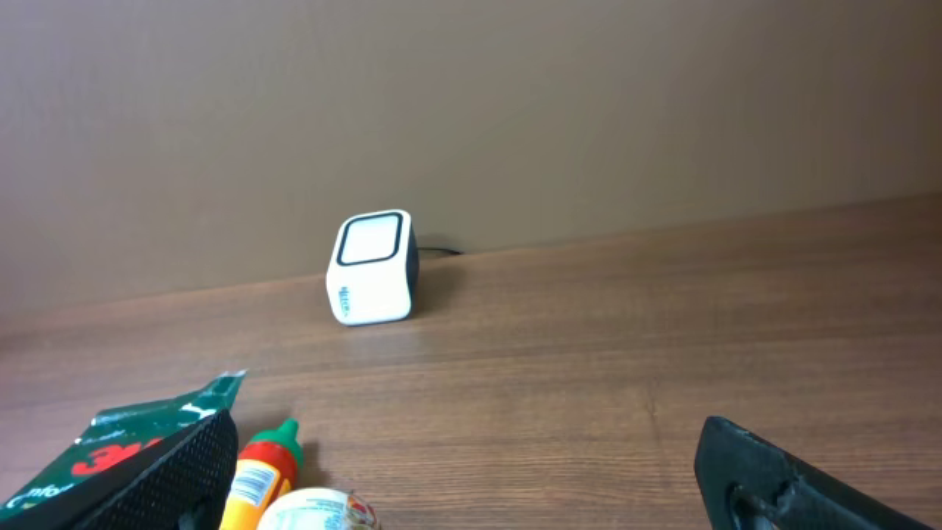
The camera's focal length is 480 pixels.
Tearing strips off a print of this image starting at its bottom, which of the white barcode scanner or the packet at pixel (x=128, y=427) is torn away first?
Answer: the packet
If a robot used the packet at pixel (x=128, y=427)'s position as its estimate of where the white barcode scanner is, which way would that estimate be off in the image, right or left?
Answer: left
If you moved straight from the lens to each object at the same pace, which trip, to the bottle at pixel (x=270, y=463) or the white barcode scanner, would be quicker?
Answer: the bottle
If the packet at pixel (x=128, y=427) were moved halfway toward the white barcode scanner, would it then be left of the white barcode scanner in the camera's view?
Answer: yes
Viewing the camera frame through a mirror by mistake, on which side of the gripper would the bottle at pixel (x=270, y=463) seem to be, right or left?
Answer: right
Would swinging the camera right bring the bottle at pixel (x=270, y=463) closer to the middle of the image?
Answer: no
